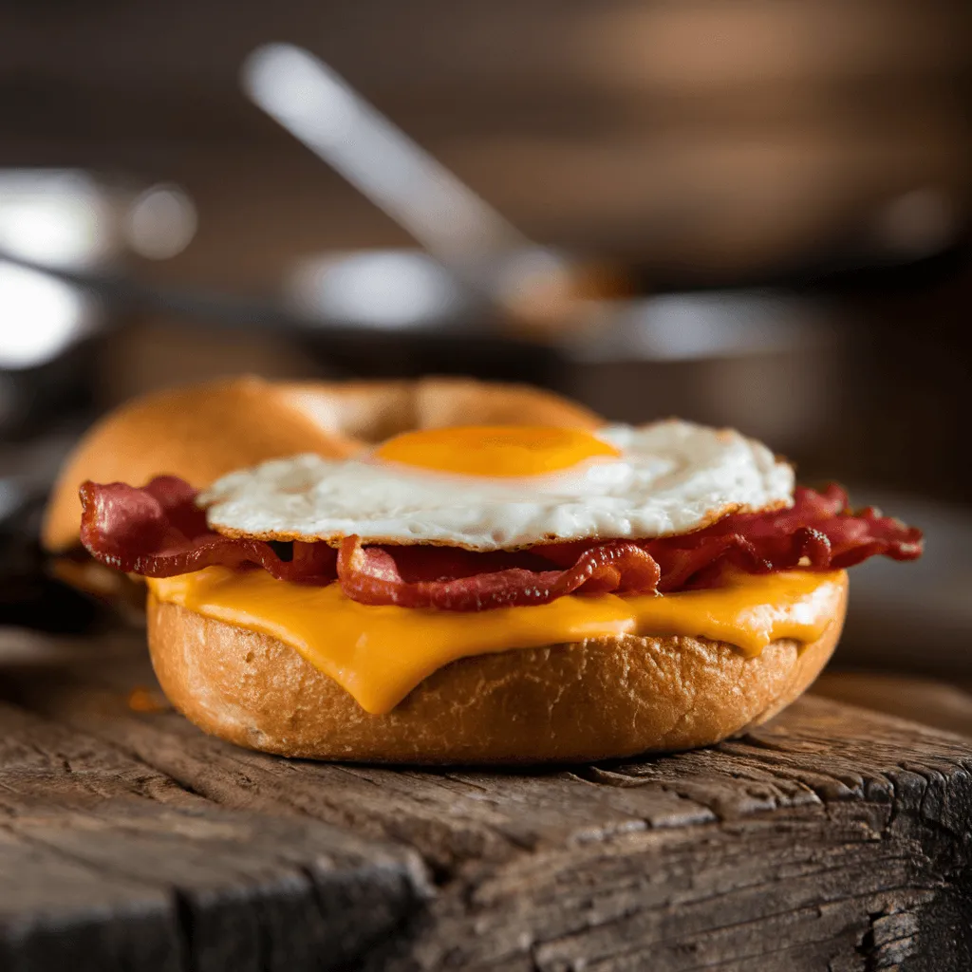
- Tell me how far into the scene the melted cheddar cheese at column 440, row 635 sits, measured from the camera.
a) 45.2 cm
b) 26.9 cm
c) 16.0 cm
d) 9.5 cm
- b)
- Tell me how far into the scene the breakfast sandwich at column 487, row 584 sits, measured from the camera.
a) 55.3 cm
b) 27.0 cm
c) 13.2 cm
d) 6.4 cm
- b)
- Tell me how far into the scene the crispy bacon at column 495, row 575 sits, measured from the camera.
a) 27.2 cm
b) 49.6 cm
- a)
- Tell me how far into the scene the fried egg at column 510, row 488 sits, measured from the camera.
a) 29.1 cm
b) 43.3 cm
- a)
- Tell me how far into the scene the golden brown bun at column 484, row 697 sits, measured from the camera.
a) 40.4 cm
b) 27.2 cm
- b)
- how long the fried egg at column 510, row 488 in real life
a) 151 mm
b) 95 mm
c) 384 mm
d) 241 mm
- b)
